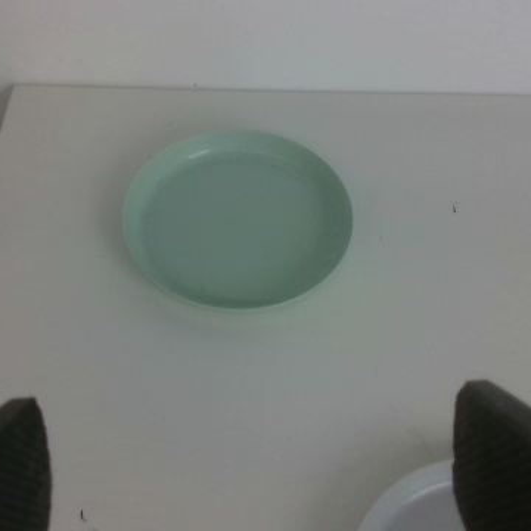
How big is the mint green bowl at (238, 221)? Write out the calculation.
Real span ≈ 18.7 cm
Opposite edges: (123, 219), (351, 219)
Span in pixels = 351 - 123 = 228 px
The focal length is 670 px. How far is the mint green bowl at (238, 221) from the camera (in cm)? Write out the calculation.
Distance = focal length · real span / span in pixels = 670 · 18.7 / 228 = 55.0 cm
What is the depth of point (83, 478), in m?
0.437
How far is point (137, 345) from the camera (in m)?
0.494
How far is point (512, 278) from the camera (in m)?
0.532
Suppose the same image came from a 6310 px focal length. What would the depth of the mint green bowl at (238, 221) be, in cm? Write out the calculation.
Distance = focal length · real span / span in pixels = 6310 · 18.7 / 228 = 517.5 cm
